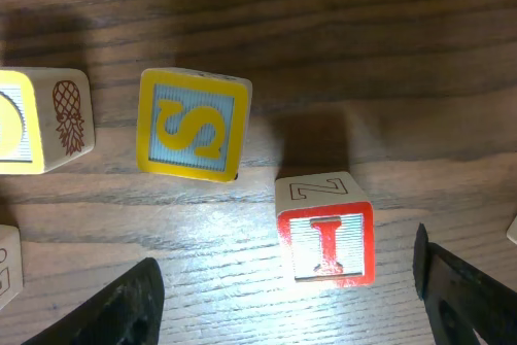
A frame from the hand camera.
What's the hand-relative offset to the block at (24,125)? -> 7.2 centimetres to the left, 4.1 centimetres up, 1.6 centimetres forward
Check whether the end effector's approach axis comes within 3 centimetres of the cube at (194,111). -> Nope
Ignoring left-right and up-down, how far ahead of the fingers along the approach axis is the cube at (194,111)? -> 2.0 centimetres
